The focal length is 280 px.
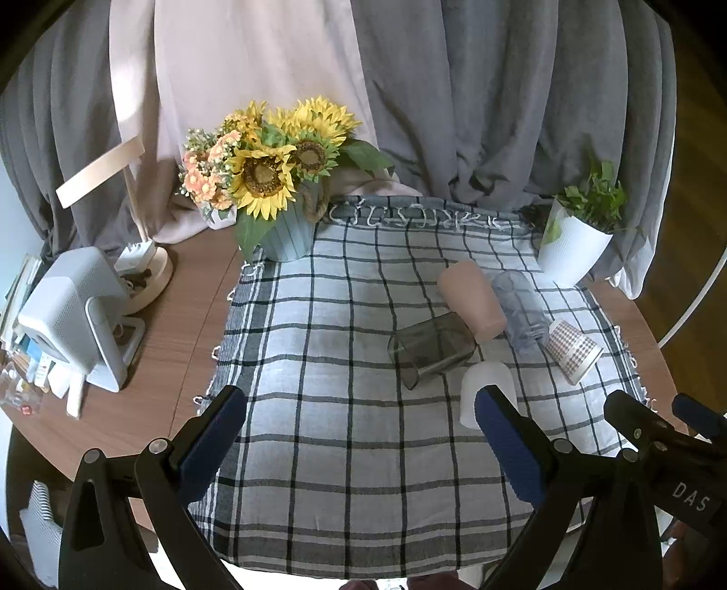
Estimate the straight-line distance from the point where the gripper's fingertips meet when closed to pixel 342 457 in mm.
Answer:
191

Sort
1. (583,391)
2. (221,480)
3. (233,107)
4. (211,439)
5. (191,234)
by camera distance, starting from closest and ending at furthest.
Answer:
1. (211,439)
2. (221,480)
3. (583,391)
4. (233,107)
5. (191,234)

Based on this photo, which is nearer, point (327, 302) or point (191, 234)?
point (327, 302)

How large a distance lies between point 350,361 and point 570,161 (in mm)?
605

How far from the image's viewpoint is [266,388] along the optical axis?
1.054ft

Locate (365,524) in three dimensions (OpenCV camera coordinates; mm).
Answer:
(6, 220, 221)

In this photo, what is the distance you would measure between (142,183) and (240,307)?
0.40 metres

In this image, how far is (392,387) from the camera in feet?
1.08

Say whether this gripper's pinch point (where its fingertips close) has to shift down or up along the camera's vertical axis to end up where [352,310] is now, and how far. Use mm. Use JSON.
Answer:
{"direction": "up", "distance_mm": 32}

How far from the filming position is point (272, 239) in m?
0.43

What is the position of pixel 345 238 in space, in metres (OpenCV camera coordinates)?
(-0.029, -0.133, 0.524)

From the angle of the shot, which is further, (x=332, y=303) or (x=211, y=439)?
(x=332, y=303)

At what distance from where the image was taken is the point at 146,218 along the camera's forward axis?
1.599 feet

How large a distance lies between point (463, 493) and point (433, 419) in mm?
97

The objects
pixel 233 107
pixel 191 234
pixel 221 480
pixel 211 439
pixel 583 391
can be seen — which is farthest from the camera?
pixel 191 234

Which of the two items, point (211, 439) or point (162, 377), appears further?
point (162, 377)

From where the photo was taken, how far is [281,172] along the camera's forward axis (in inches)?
11.07

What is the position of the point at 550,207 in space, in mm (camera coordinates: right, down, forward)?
(460, -245, 529)

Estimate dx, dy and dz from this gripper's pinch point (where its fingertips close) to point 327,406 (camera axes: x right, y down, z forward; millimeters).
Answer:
(-38, 80, 180)

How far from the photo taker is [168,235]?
0.53 metres

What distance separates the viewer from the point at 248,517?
8.53 inches

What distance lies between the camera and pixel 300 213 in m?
0.41

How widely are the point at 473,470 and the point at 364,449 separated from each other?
12.8 cm

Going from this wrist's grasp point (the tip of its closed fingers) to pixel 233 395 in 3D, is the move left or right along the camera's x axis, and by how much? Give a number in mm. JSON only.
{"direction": "left", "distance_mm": 47}

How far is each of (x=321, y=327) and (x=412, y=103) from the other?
0.41 metres

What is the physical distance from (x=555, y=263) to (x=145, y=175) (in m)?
0.88

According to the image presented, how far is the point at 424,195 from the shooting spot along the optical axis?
1.850 feet
